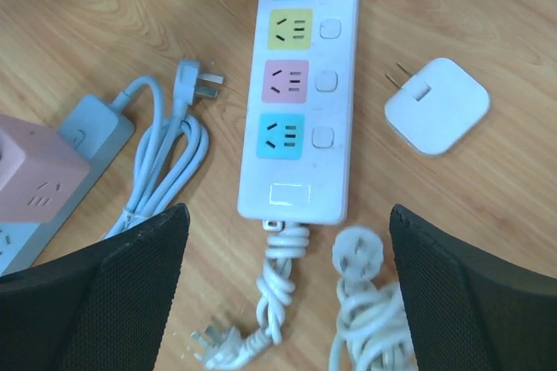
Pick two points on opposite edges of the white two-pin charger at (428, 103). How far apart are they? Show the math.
True span ≈ 6.7 cm
Edges: (399, 135), (461, 67)
Span in the image = √((461 − 399)² + (135 − 67)²) = 92 px
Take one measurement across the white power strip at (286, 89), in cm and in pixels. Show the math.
True span ≈ 7.8 cm
Edges: (250, 87), (352, 93)
Span in the image = √((352 − 250)² + (93 − 87)²) = 102 px
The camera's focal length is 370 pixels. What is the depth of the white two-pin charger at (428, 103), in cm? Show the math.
Distance = focal length × true span ÷ span in the image = 370 × 6.7 ÷ 92 = 26.9 cm
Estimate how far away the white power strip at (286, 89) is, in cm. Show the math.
Distance = focal length × true span ÷ span in the image = 370 × 7.8 ÷ 102 = 28.3 cm
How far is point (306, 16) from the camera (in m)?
0.281
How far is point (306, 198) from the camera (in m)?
0.259
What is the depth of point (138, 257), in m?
0.105
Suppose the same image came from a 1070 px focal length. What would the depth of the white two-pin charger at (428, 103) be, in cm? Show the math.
Distance = focal length × true span ÷ span in the image = 1070 × 6.7 ÷ 92 = 77.9 cm
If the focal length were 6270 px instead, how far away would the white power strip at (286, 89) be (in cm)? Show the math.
Distance = focal length × true span ÷ span in the image = 6270 × 7.8 ÷ 102 = 479.5 cm
